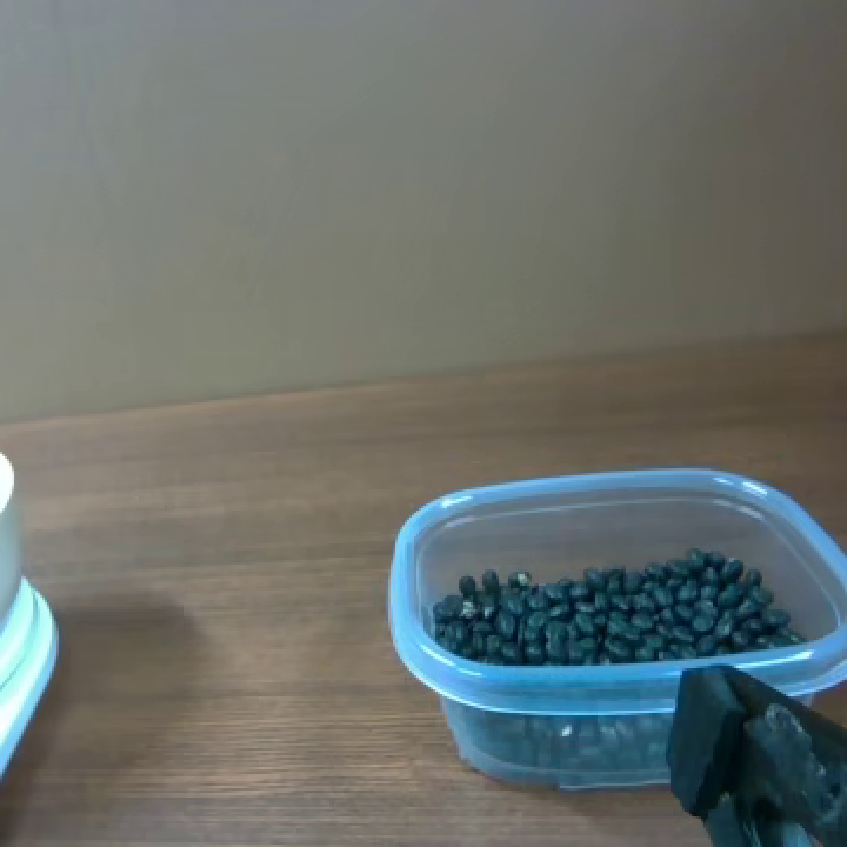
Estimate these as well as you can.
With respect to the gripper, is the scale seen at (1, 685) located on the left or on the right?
left
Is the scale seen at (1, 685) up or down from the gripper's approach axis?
down
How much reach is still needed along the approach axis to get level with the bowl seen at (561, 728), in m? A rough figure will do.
approximately 0.12m
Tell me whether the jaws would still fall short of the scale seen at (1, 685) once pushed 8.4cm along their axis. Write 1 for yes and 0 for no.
1
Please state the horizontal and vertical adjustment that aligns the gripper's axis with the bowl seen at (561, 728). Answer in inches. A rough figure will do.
3in right / 5in down
